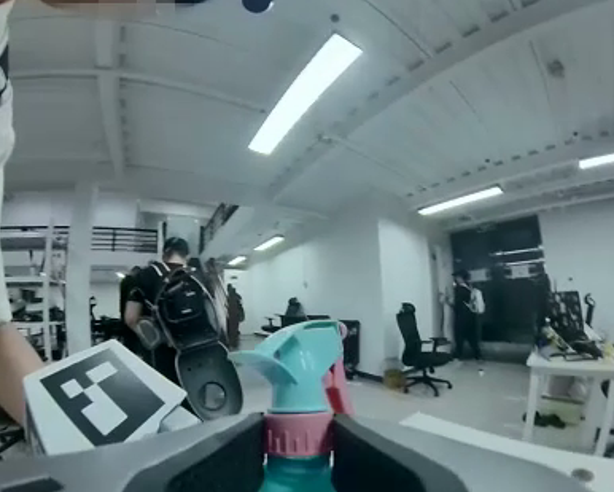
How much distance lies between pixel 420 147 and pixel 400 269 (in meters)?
1.93

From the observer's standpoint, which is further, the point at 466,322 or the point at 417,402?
the point at 466,322

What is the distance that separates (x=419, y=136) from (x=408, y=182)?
1120 millimetres

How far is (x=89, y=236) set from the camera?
246.2 cm

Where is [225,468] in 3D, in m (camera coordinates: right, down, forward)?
(-0.028, 0.073, 0.056)

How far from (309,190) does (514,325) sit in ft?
15.40

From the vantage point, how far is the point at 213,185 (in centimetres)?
340.9

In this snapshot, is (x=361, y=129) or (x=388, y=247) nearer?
(x=361, y=129)

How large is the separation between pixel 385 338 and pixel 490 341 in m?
2.78

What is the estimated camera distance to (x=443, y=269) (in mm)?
4786

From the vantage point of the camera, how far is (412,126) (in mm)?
2534

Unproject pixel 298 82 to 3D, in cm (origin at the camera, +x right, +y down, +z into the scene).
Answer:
(-5.2, -112.8, 156.0)

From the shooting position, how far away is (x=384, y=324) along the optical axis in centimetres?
340.5

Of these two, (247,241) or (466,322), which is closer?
(466,322)

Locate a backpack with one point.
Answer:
(167, 308)

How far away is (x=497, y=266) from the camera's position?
14.000ft

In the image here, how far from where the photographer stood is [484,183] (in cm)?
316.6

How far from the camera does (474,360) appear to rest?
12.563 ft
